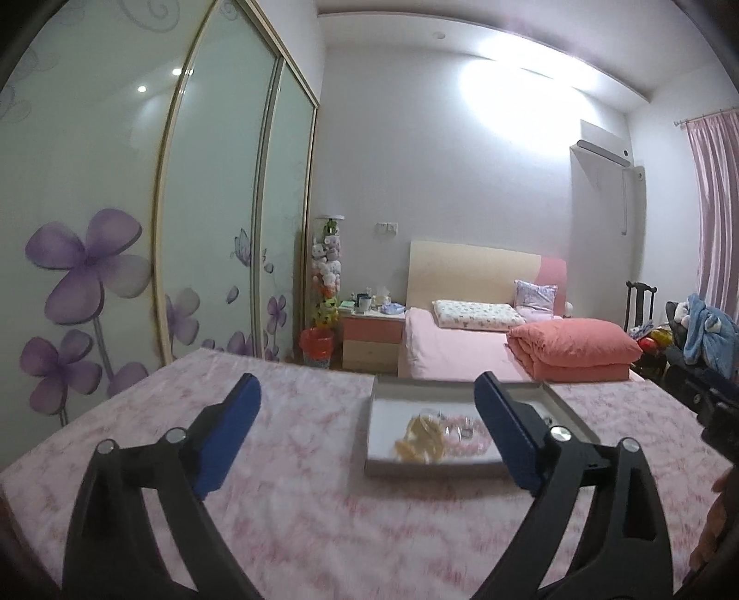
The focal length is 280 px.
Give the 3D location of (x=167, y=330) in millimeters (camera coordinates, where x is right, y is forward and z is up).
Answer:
(-706, 810, -104)

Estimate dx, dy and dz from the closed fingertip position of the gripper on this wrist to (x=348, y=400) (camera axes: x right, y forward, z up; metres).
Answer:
(-0.033, 0.320, -0.130)

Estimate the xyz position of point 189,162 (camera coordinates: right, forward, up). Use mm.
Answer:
(-699, 849, 540)

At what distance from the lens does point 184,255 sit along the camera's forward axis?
3.068 ft

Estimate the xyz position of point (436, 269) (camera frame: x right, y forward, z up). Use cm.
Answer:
(55.0, 225.3, 25.8)

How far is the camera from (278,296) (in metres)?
1.916

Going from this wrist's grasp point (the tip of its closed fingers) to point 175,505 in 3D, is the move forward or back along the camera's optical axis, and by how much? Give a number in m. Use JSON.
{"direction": "back", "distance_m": 0.090}

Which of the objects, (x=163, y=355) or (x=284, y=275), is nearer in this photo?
(x=163, y=355)

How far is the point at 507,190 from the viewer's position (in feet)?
7.016

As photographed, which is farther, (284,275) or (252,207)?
(284,275)

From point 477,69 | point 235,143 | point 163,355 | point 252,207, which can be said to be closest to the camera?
point 163,355

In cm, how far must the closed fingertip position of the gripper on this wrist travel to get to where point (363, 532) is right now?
19.6

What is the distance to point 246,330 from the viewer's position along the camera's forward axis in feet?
5.039

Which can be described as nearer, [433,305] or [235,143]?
[235,143]

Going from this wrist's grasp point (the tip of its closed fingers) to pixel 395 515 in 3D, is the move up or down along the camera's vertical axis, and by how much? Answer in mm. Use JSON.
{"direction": "down", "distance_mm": 180}

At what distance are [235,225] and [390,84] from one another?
78.12 inches

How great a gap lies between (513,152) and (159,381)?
9.195 feet

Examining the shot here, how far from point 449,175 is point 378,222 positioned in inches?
29.43

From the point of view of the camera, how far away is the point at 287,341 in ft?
7.058

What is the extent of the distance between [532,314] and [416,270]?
3.349 feet

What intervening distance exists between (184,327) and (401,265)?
1754 millimetres

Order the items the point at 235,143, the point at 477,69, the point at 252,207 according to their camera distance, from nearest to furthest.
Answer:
the point at 235,143, the point at 252,207, the point at 477,69

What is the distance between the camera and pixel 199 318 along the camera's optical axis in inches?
42.58

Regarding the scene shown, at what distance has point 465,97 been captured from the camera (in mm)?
2013

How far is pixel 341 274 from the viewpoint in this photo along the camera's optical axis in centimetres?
239.9

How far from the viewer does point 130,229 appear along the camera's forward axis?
60.9 centimetres

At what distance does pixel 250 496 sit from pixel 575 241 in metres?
2.927
